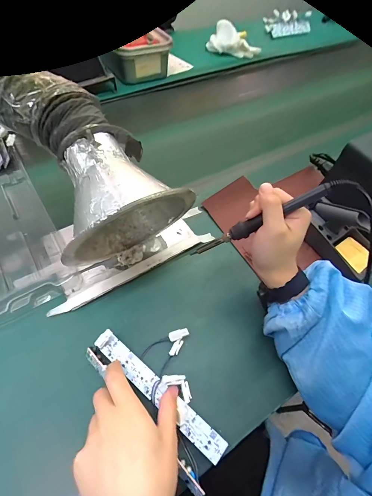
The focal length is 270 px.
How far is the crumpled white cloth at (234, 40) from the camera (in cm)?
94.1
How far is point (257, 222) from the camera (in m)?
0.318
